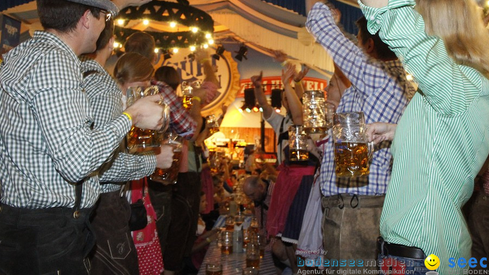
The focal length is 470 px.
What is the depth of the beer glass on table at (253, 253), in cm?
353.5
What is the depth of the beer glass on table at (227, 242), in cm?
406.2
